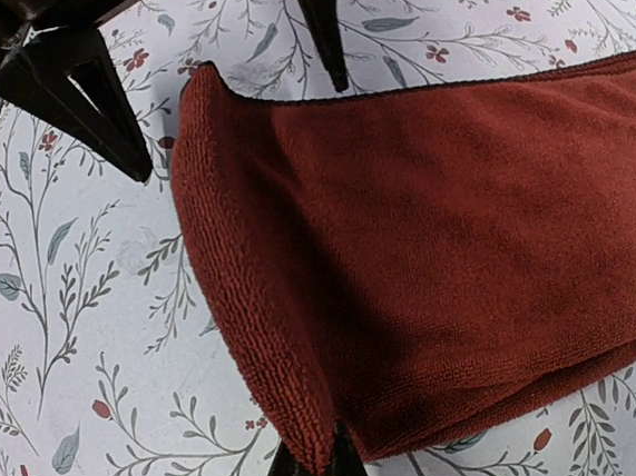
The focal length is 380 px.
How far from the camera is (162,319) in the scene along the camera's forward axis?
14.8 centimetres

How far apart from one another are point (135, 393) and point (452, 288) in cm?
13.5

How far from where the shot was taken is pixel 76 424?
5.30 inches

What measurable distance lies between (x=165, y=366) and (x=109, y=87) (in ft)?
0.406

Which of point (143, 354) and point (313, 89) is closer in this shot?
point (143, 354)

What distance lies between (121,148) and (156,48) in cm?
11.8

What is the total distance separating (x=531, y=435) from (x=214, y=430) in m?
0.124

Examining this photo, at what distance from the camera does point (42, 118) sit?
109mm

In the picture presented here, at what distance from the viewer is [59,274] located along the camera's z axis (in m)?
0.161

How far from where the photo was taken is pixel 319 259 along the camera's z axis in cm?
14.1

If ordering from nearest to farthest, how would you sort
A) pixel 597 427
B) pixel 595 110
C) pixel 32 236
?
1. pixel 597 427
2. pixel 595 110
3. pixel 32 236

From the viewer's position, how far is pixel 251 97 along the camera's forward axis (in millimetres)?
182

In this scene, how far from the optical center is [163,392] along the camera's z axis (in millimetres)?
138

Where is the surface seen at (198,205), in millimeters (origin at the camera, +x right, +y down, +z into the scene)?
(-32, -9, 97)

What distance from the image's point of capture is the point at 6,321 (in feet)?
0.508

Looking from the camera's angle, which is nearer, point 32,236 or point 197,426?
point 197,426

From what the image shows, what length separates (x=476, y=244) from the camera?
137 mm

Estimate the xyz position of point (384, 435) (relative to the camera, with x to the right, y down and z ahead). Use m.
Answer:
(0.023, 0.068, 0.117)

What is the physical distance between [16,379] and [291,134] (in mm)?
188

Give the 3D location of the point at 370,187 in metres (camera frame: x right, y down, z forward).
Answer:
(0.021, -0.020, 0.150)

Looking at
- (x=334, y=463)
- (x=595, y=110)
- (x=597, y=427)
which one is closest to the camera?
(x=334, y=463)
